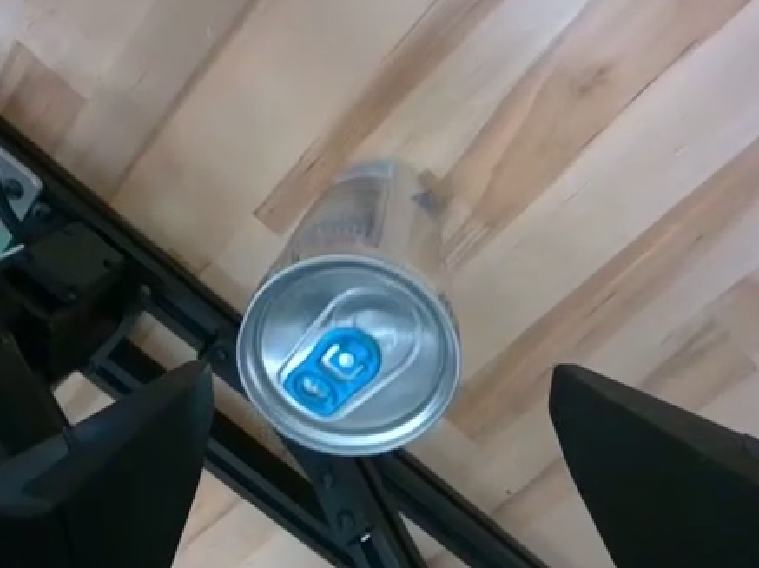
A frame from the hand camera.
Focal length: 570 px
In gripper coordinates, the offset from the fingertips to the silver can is one centimetre left, zero centimetres up and two centimetres forward.
